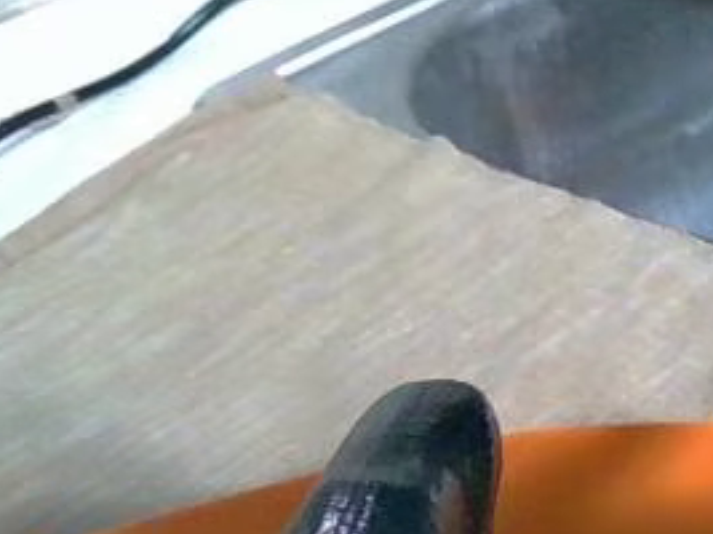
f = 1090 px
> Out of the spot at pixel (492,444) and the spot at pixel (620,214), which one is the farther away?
the spot at pixel (620,214)
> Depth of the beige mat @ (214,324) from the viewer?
314mm
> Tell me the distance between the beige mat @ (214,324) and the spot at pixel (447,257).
68mm
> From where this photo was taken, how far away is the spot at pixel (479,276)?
296mm
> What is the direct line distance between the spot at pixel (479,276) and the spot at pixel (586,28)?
272mm
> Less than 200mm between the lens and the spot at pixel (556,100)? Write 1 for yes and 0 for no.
0
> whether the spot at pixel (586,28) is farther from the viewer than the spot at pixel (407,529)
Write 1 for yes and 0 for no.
1
